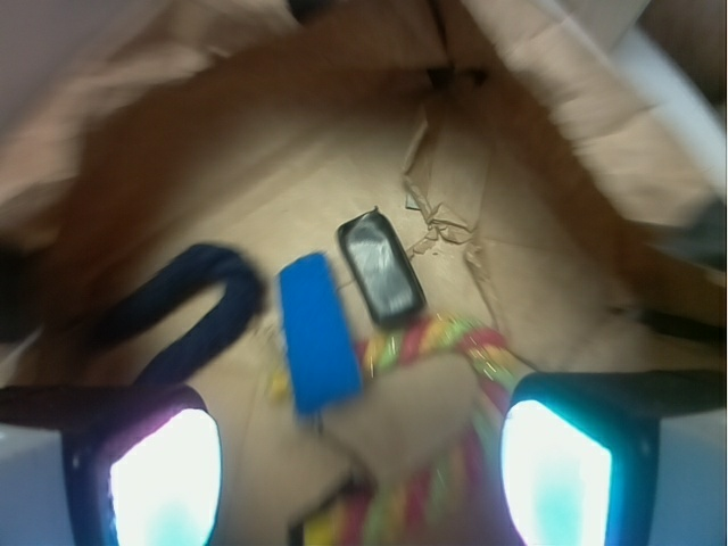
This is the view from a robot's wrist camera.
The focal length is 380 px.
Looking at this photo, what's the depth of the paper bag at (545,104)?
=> 96 mm
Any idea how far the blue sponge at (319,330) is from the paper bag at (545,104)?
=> 114 mm
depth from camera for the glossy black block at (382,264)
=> 156 mm
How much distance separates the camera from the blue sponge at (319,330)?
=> 161 mm
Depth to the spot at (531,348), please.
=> 177 mm
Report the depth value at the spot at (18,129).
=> 118 mm
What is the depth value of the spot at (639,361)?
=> 163 mm
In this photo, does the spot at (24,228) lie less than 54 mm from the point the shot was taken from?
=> No
